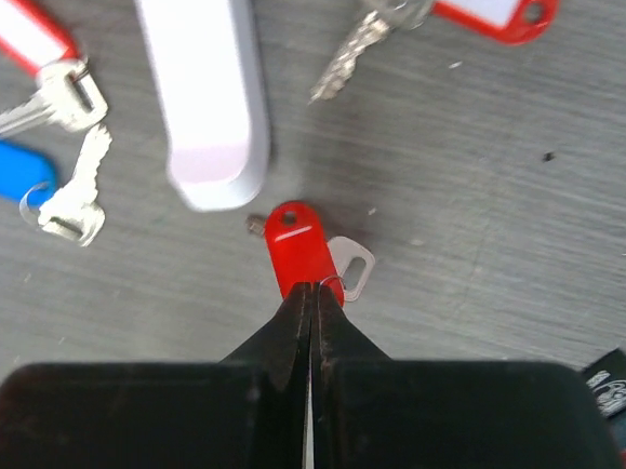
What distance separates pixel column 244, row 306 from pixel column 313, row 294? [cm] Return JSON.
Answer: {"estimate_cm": 6.2}
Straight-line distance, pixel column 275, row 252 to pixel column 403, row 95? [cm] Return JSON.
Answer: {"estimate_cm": 7.0}
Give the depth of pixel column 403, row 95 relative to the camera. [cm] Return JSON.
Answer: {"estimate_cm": 14.5}
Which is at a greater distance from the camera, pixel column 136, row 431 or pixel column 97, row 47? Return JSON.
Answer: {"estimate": "pixel column 97, row 47"}
